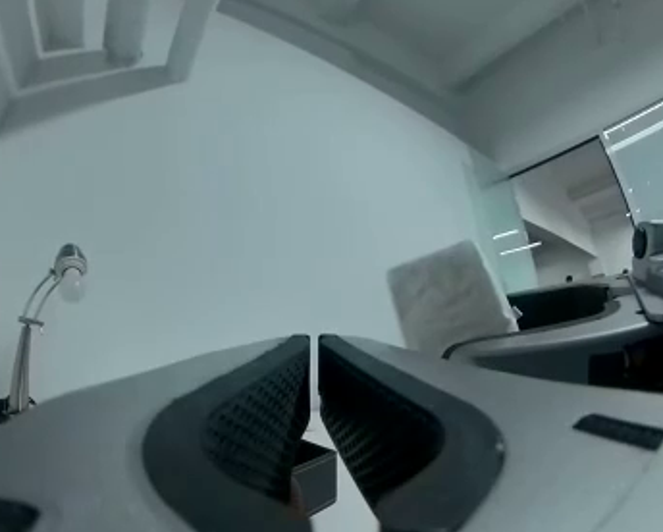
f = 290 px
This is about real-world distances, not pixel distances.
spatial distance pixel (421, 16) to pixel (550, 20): 1465 mm
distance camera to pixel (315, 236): 1114 mm
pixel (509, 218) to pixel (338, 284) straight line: 1950 mm
